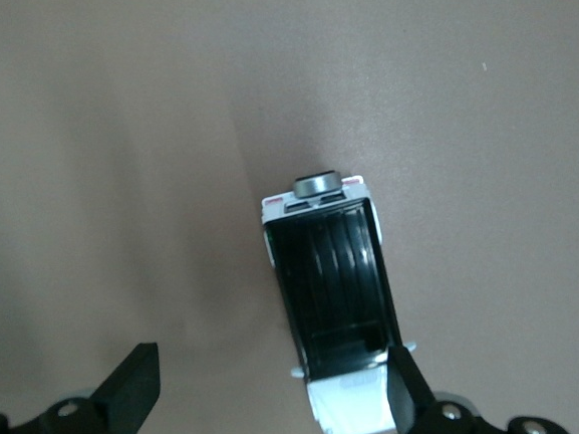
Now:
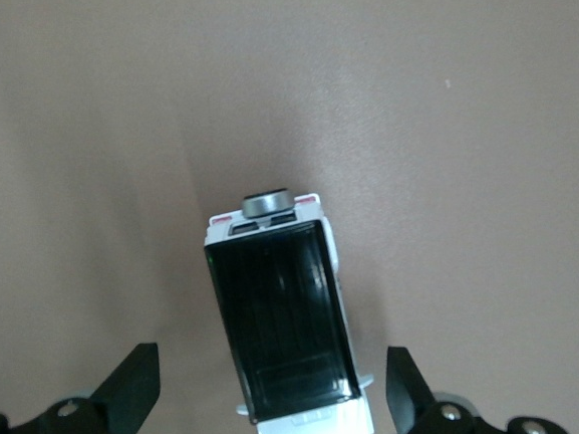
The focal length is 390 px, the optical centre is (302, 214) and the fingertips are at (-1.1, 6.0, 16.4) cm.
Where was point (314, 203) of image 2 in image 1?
[359, 183]
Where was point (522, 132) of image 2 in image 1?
[558, 111]
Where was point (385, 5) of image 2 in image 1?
out of view
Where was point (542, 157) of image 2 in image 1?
[578, 135]
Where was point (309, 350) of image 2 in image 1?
[358, 317]
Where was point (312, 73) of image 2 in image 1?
[354, 61]
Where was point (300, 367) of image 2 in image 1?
[350, 332]
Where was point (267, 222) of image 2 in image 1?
[318, 201]
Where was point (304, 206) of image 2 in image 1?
[351, 186]
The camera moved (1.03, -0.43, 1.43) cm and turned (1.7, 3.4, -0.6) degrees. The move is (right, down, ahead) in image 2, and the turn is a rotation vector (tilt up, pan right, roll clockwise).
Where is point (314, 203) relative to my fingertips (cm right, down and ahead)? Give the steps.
Same point in image 1: (359, 183)
Lens distortion: small
Corrected for the turn = (359, 183) rotated by (-1.7, -3.4, 0.6) degrees = (336, 195)
Shift in x = 336 − 314 = 22 px
Pixels from centre = 336 − 302 = 34 px
Depth = (focal length × move right − pixels from centre × move ahead) / shift = (390 × 1.03 − 34 × 1.43) / 22 = (401.7 − 48.62) / 22 = 353.08 / 22 = 16.0 cm
Right of the camera = (x − centre x) × depth / focal length = (314 − 302) × 16.0 / 390 = 0.5 cm
Down from the camera = (y − centre y) × depth / focal length = (203 − 214) × 16.0 / 390 = -0.5 cm
From the fingertips = (right, down, depth) − fingertips = (0.5, -0.5, 16.0) − (-1.1, 6.0, 16.4) = (1.6, -6.5, -0.4) cm
Would closing now pinch that exact spot? no
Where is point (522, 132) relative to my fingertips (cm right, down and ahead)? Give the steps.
Same point in image 1: (558, 111)
Lens distortion: small
Corrected for the turn = (558, 111) rotated by (-1.7, -3.4, 0.6) degrees = (525, 129)
Shift in x = 525 − 522 = 3 px, too small to triangulate
Depth ≈ 19.3 cm
Right of the camera = (x − centre x) × depth / focal length = (522 − 302) × 19.3 / 390 = 10.9 cm
Down from the camera = (y − centre y) × depth / focal length = (132 − 214) × 19.3 / 390 = -4.1 cm
From the fingertips = (right, down, depth) − fingertips = (10.9, -4.1, 19.3) − (-1.1, 6.0, 16.4) = (12.0, -10.1, 2.9) cm
Would closing now pinch that exact spot? no
